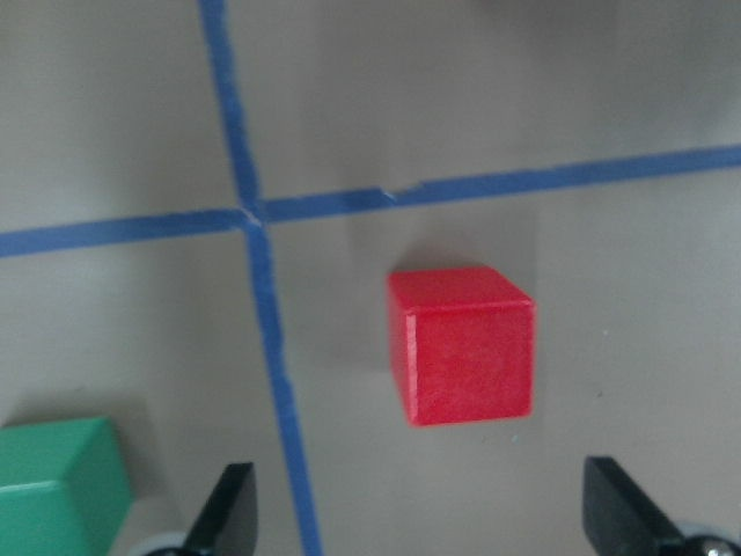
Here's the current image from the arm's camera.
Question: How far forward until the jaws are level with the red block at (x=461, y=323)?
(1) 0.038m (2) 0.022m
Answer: 1

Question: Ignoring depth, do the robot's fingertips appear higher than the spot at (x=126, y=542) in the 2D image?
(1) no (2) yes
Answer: 2

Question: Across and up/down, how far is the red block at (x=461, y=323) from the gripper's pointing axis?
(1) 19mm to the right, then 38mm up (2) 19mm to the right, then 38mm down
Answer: 1

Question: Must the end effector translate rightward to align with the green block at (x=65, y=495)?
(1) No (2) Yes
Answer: 1

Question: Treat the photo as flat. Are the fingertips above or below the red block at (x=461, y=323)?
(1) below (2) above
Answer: 1

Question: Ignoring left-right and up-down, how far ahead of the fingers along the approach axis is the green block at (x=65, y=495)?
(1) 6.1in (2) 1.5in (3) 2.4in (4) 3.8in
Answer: 2

